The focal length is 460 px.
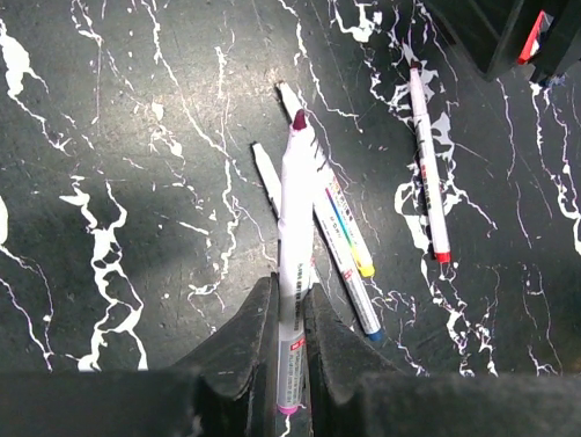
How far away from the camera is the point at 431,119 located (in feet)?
0.989

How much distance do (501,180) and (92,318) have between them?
11.20 inches

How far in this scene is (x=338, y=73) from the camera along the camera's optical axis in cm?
27.6

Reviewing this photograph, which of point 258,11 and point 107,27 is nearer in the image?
point 107,27

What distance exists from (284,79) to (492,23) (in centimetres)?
11.4

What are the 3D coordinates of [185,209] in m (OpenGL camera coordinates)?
(-0.058, 0.005, -0.254)

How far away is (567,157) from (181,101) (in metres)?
0.290

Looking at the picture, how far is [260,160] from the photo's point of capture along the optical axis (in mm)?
261

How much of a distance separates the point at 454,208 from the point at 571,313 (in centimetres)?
15.3

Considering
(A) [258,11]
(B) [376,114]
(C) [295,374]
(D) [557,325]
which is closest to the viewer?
(C) [295,374]

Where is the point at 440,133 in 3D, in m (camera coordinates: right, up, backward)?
(0.101, 0.057, -0.305)

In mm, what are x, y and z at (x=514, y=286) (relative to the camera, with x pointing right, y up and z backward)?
(171, -52, -341)

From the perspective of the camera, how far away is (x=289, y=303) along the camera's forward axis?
0.445 feet

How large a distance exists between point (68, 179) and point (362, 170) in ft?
0.552

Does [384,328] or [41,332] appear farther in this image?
[384,328]

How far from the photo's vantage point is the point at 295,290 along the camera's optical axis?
0.133 m

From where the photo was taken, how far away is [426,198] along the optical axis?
0.988 feet

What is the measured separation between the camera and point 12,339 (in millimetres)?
231

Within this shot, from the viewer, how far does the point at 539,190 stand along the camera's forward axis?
13.39 inches

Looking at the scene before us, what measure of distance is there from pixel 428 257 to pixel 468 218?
42 millimetres

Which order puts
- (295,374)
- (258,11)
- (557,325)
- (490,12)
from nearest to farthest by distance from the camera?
(295,374)
(490,12)
(258,11)
(557,325)

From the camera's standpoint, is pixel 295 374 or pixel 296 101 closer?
pixel 295 374

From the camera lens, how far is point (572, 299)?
0.364 metres
